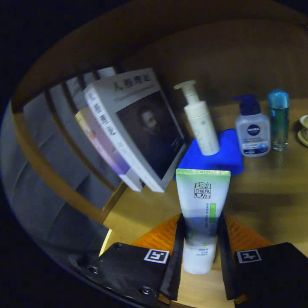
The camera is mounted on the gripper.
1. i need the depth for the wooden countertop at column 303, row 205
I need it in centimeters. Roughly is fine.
approximately 9 centimeters
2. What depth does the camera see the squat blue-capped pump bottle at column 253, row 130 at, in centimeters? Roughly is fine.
approximately 18 centimeters
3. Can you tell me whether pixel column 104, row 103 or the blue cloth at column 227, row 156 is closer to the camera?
pixel column 104, row 103
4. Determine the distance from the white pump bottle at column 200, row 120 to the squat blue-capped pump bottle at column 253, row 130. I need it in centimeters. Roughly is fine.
approximately 10 centimeters
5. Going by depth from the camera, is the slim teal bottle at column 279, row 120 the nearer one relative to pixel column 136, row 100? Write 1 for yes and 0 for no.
1
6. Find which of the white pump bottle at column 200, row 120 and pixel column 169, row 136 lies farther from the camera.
pixel column 169, row 136
